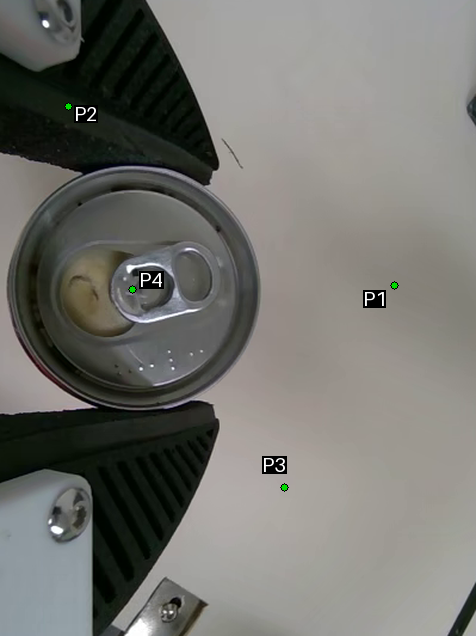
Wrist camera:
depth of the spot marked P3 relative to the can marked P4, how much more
22.3 centimetres
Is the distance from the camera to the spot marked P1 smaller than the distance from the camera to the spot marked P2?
no
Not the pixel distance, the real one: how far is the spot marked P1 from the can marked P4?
29.4 centimetres
